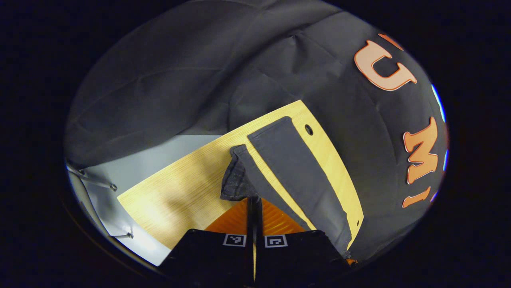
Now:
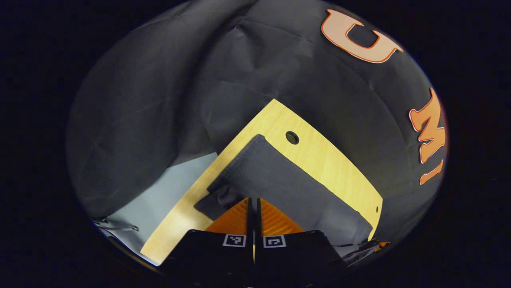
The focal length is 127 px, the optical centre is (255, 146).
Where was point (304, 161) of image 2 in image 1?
[314, 149]
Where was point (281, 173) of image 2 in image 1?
[297, 148]
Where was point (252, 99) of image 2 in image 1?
[282, 96]
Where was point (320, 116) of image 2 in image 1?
[331, 122]
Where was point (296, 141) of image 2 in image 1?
[311, 133]
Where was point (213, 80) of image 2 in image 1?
[257, 71]
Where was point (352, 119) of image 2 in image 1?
[355, 130]
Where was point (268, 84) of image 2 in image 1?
[297, 88]
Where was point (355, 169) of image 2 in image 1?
[347, 175]
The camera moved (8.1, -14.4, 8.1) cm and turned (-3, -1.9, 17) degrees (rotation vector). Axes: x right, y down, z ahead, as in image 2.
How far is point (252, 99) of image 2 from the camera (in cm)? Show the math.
In image 1: (282, 96)
Lens distortion: too large to triangulate
Estimated depth ≈ 58.6 cm
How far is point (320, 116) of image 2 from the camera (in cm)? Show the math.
In image 1: (331, 122)
Lens distortion: too large to triangulate
Estimated depth ≈ 48.2 cm
